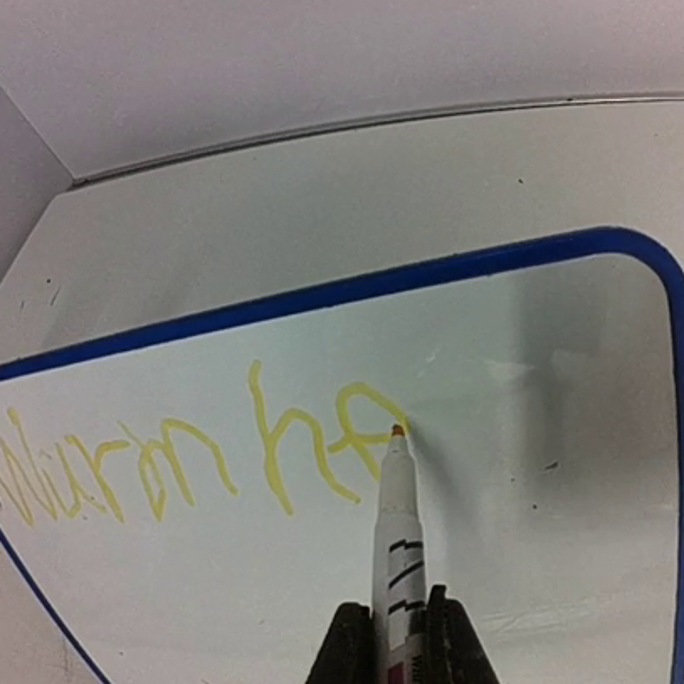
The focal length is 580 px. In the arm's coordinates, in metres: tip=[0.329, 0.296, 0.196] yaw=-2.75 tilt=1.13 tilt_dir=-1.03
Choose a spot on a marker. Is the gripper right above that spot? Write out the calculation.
Marker: pixel (399, 590)
Spot straight below the gripper: (504, 662)
Gap right in the picture: about 0.000 m
Gap up in the picture: about 0.005 m
Picture right, in the arm's axes = (cos(yaw), sin(yaw)) = (cos(-2.75), sin(-2.75)) = (-0.924, -0.382)
Picture up, in the arm's axes = (-sin(yaw), cos(yaw)) = (0.382, -0.924)
Move = gap right * picture right + gap up * picture up = 0.000 * (-0.924, -0.382) + 0.005 * (0.382, -0.924) = (0.002, -0.005) m
Goal = tip + move = (0.329, 0.296) + (0.002, -0.005) = (0.331, 0.291) m
Length of the move = sqrt(0.002^2 + (-0.005)^2) = 0.005 m
Lined up (within 0.02 m)? 0.005 < 0.02, so yes
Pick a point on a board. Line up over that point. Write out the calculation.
Board: pixel (182, 468)
Spot straight below the gripper: (504, 662)
Gap right in the picture: about -0.093 m
Gap up in the picture: about 0.060 m
Picture right, in the arm's axes = (cos(yaw), sin(yaw)) = (cos(-2.75), sin(-2.75)) = (-0.924, -0.382)
Picture up, in the arm's axes = (-sin(yaw), cos(yaw)) = (0.382, -0.924)
Move = gap right * picture right + gap up * picture up = -0.093 * (-0.924, -0.382) + 0.060 * (0.382, -0.924) = (0.109, -0.020) m
Goal = tip + move = (0.329, 0.296) + (0.109, -0.020) = (0.438, 0.276) m
Length of the move = sqrt(0.109^2 + (-0.020)^2) = 0.111 m
Lined up already (within 0.02 m)? 0.111 >= 0.02, so no
